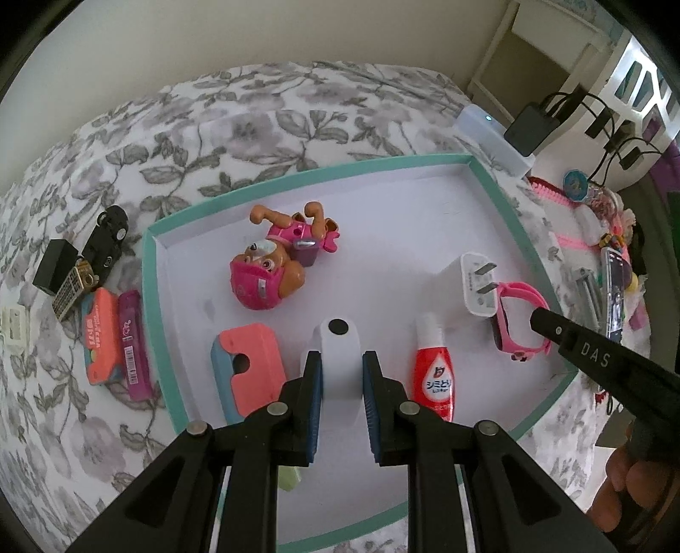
(1) In this picture, how far from the camera is point (501, 286)? Roughly is fine.
Solution: Close to 17 cm.
(2) Estimate the camera's range to point (258, 257). Roughly is fine.
Solution: Maybe 14 cm.
(3) Which is farther out, point (236, 430) or point (312, 102)?
Solution: Point (312, 102), by depth.
(4) depth from camera for point (349, 225)
Roughly is fine.
Solution: About 19 cm.
(5) I'd like the distance from the camera to point (402, 80). Roughly is fine.
Solution: That's 29 cm.
